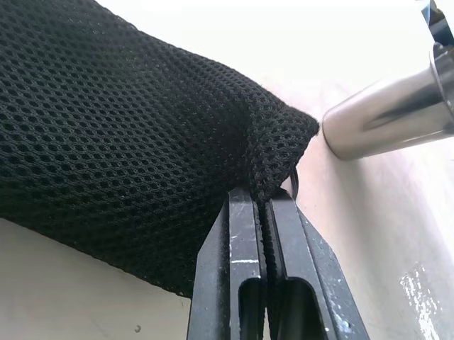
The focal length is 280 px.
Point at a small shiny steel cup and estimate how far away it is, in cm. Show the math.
Location: (406, 111)
Endpoints: (380, 80), (419, 143)
Apparent span = √((419 - 380)² + (143 - 80)²) = 74 px
Actual span ≈ 5.1 cm
Depth = focal length × actual span / apparent span = 280 × 5.1 / 74 = 19.3 cm
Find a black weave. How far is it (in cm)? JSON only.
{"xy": [130, 132], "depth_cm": 10.2}
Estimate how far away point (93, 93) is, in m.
0.103
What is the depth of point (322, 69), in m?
0.243
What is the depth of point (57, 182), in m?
0.080
